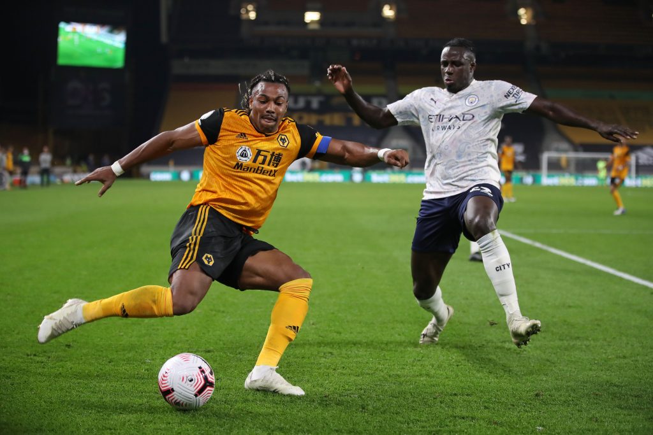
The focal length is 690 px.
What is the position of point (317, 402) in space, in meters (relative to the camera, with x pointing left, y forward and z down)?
(0.05, 4.04, 1.08)

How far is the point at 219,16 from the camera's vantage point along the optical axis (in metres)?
49.3

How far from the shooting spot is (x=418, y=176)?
40.5 m

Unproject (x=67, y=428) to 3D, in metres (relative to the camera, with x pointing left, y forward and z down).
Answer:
(1.33, 3.56, 1.09)

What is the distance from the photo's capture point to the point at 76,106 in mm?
39594

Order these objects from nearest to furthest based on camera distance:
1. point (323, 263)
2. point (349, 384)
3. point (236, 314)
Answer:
point (349, 384) < point (236, 314) < point (323, 263)

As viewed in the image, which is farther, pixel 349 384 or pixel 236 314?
pixel 236 314

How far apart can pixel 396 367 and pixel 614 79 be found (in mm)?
50586

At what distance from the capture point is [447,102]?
5.56 metres

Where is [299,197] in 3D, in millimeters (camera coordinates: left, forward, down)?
(994, 25406, -748)

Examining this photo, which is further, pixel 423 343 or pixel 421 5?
pixel 421 5

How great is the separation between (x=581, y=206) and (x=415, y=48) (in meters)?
27.2

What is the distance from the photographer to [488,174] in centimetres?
536

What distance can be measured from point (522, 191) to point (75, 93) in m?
25.2

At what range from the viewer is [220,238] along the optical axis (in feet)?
14.7

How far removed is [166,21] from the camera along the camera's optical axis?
1833 inches

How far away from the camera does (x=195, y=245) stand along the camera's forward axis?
440cm

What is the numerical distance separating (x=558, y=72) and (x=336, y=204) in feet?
112

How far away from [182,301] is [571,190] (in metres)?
30.6

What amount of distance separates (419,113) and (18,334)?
147 inches

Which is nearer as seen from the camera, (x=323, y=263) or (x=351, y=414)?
(x=351, y=414)

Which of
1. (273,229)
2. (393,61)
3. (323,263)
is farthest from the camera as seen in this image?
(393,61)

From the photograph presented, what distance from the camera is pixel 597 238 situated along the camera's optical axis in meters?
13.3
